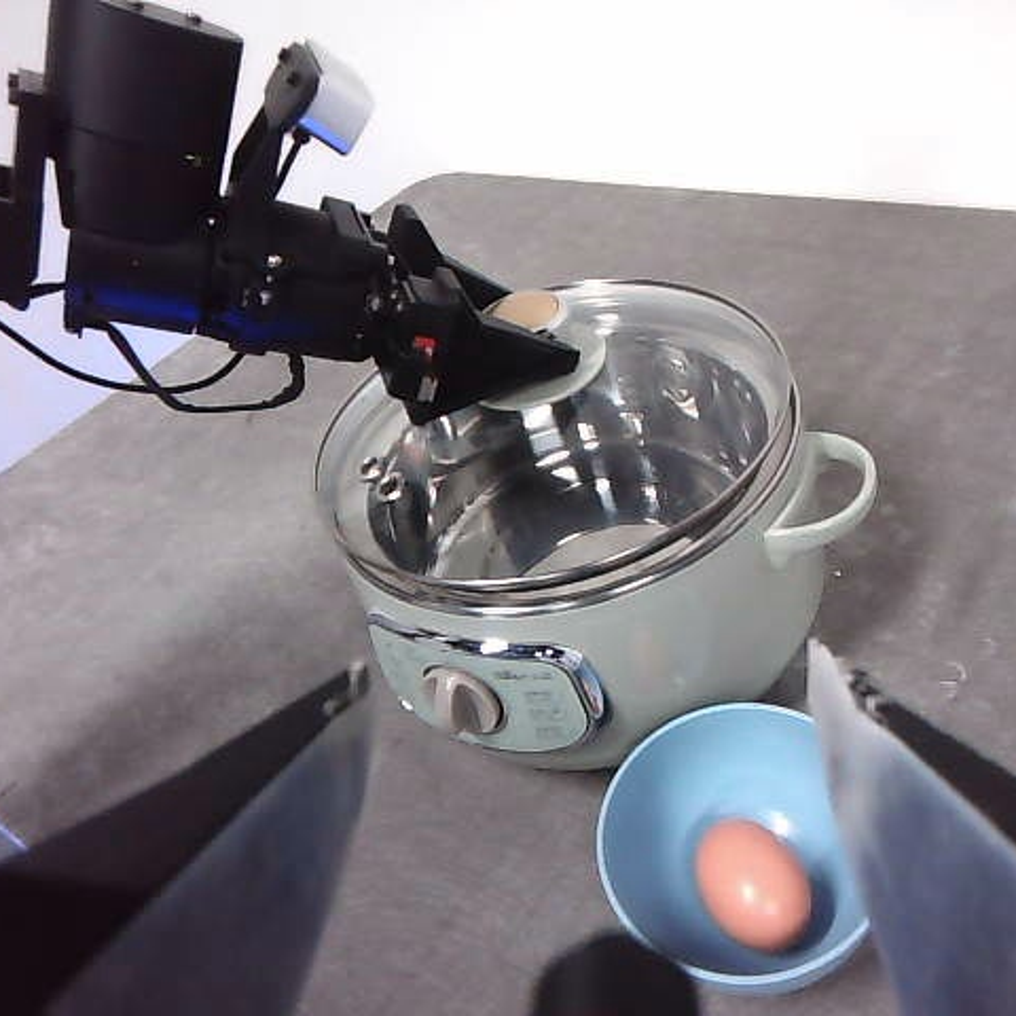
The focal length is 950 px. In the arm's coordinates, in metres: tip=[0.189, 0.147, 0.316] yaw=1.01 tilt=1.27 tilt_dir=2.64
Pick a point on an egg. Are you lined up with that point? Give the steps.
Egg: pixel (752, 881)
Spot straight below the gripper: below the image
Offset right in the image ≈ 0.020 m
Offset up in the image ≈ 0.117 m
Image right, in the arm's axes = (cos(yaw), sin(yaw)) = (cos(1.01), sin(1.01)) = (0.532, 0.847)
Image up, in the arm's axes = (-sin(yaw), cos(yaw)) = (-0.847, 0.532)
Move = offset right × image right + offset up × image up = 0.020 × (0.532, 0.847) + 0.117 × (-0.847, 0.532) = (-0.088, 0.079) m
New position = tip + move = (0.189, 0.147) + (-0.088, 0.079) = (0.101, 0.226) m
Length of the move = √((-0.088)² + 0.079²) = 0.118 m
Lined up (within 0.02 m)? 0.118 ≥ 0.02, so no
